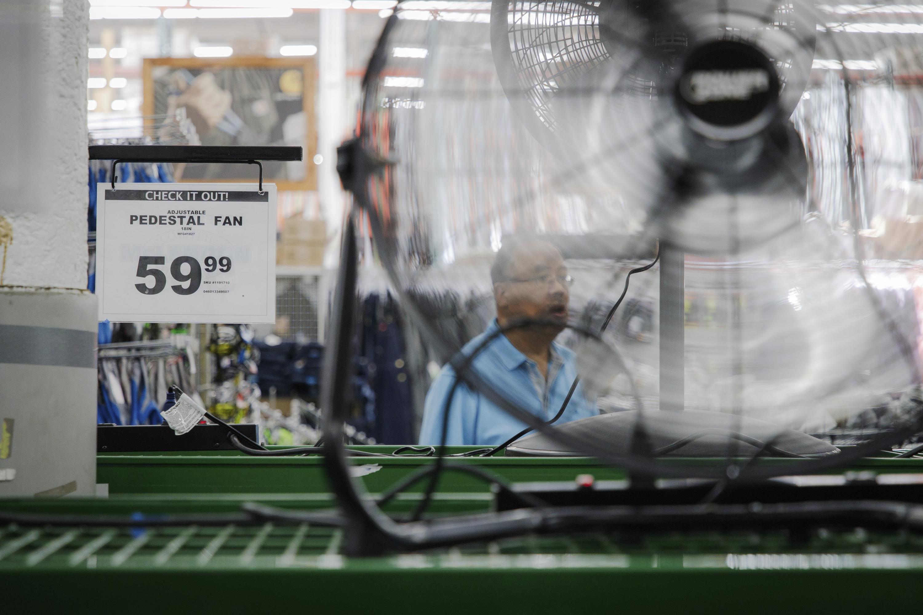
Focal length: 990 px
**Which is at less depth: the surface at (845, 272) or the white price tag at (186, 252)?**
The surface at (845, 272)

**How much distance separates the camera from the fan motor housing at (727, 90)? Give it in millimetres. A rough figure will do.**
874 mm

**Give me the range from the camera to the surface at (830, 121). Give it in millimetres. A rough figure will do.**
901 mm

